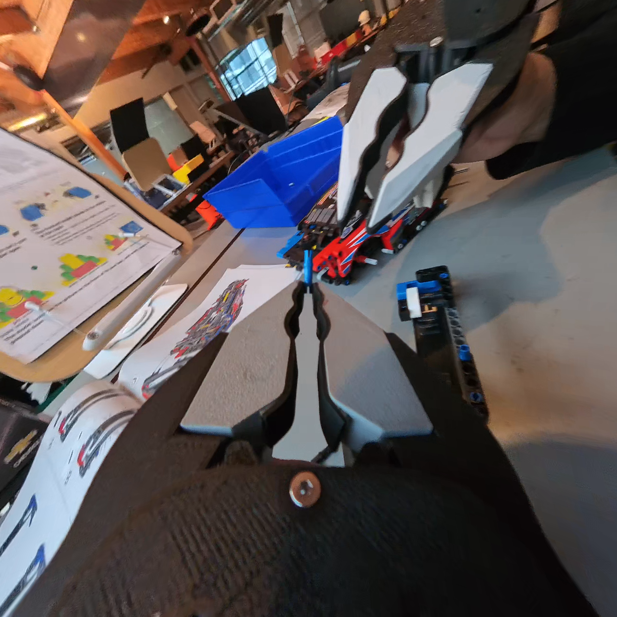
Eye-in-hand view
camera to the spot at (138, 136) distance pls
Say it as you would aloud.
one hundred sixty-three centimetres

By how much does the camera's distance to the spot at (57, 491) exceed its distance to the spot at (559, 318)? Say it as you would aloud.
eight centimetres

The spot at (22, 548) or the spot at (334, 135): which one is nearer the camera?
the spot at (22, 548)

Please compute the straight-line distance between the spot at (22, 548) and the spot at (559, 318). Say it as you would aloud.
forty-seven centimetres

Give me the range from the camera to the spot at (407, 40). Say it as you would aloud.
sixteen centimetres

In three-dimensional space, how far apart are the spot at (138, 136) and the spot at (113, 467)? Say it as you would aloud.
two hundred nineteen centimetres

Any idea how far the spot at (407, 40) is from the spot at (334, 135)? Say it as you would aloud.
forty centimetres

